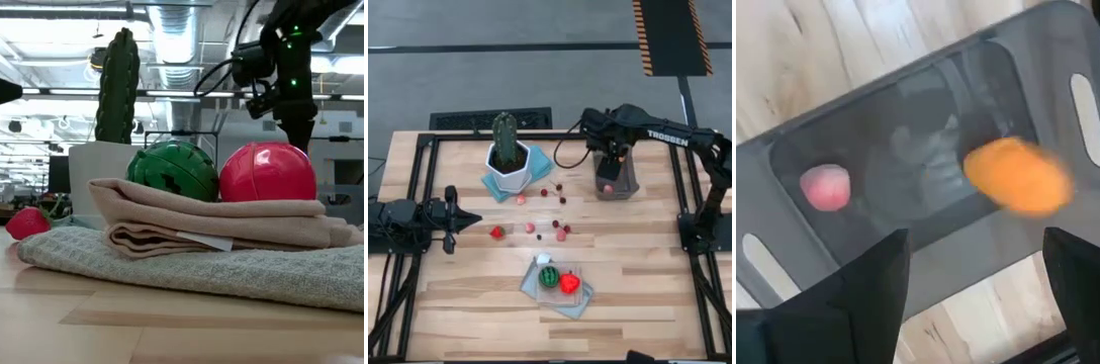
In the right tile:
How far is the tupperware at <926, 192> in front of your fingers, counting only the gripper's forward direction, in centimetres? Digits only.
12.9
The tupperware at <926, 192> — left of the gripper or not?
yep
